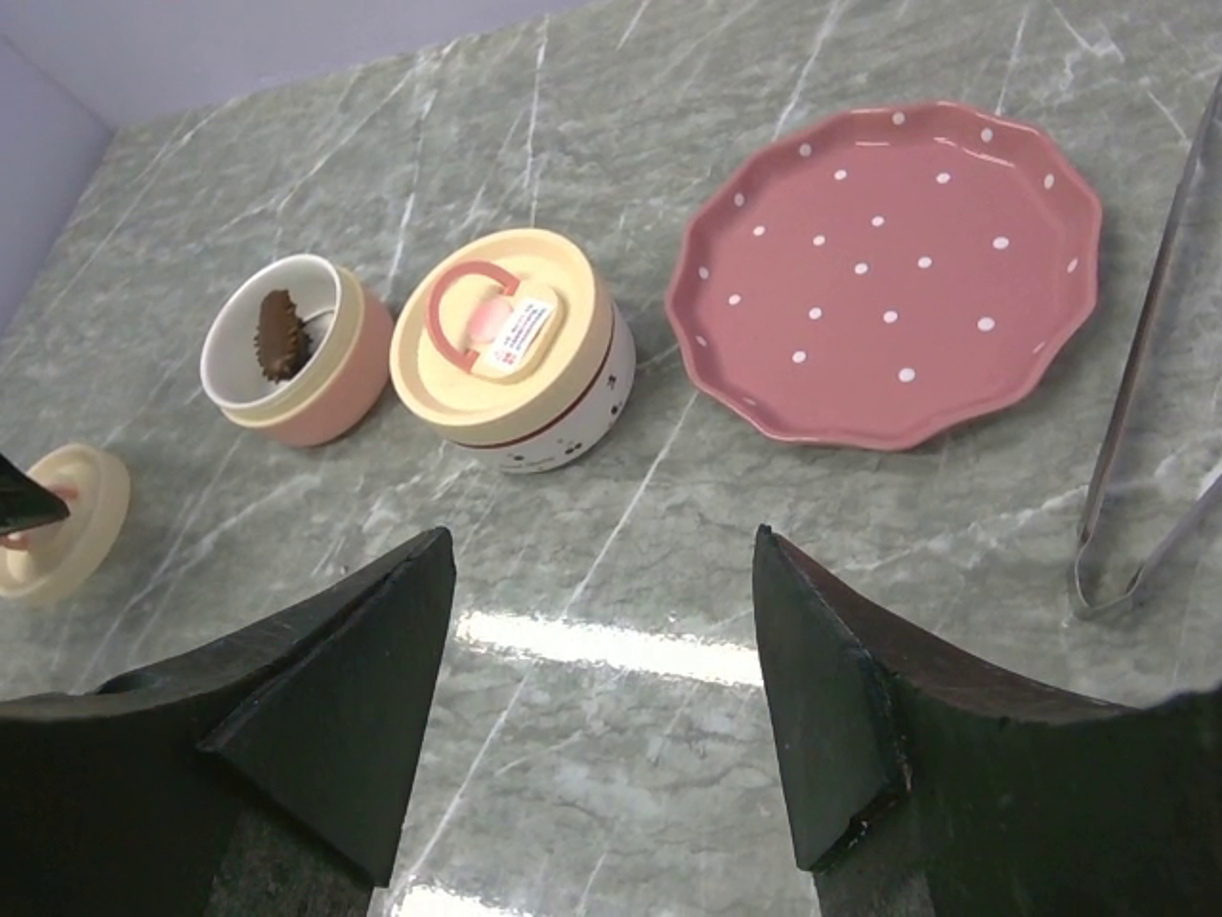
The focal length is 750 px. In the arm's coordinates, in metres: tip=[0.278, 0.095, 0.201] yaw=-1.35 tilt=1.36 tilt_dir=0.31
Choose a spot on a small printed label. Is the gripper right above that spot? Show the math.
Small printed label: at (527, 319)
Going straight down, the gripper lands at: (802, 696)
Error right in the picture: about -0.101 m
Error up in the picture: about 0.169 m
Picture right, in the arm's axes = (cos(yaw), sin(yaw)) = (cos(-1.35), sin(-1.35)) = (0.219, -0.976)
Picture up, in the arm's axes = (-sin(yaw), cos(yaw)) = (0.976, 0.219)
Move = error right * picture right + error up * picture up = -0.101 * (0.219, -0.976) + 0.169 * (0.976, 0.219) = (0.143, 0.136) m
Target = tip + move = (0.278, 0.095) + (0.143, 0.136) = (0.421, 0.231) m
Length of the move = sqrt(0.143^2 + 0.136^2) = 0.197 m
Lined up (within 0.02 m)? 0.197 >= 0.02, so no
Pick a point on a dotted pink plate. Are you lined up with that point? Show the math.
Dotted pink plate: at (888, 276)
Going straight down, the gripper lands at: (802, 696)
Error right in the picture: about 0.062 m
Error up in the picture: about 0.190 m
Picture right, in the arm's axes = (cos(yaw), sin(yaw)) = (cos(-1.35), sin(-1.35)) = (0.219, -0.976)
Picture up, in the arm's axes = (-sin(yaw), cos(yaw)) = (0.976, 0.219)
Move = error right * picture right + error up * picture up = 0.062 * (0.219, -0.976) + 0.190 * (0.976, 0.219) = (0.199, -0.019) m
Target = tip + move = (0.278, 0.095) + (0.199, -0.019) = (0.477, 0.076) m
Length of the move = sqrt(0.199^2 + (-0.019)^2) = 0.200 m
Lined up (within 0.02 m)? 0.200 >= 0.02, so no
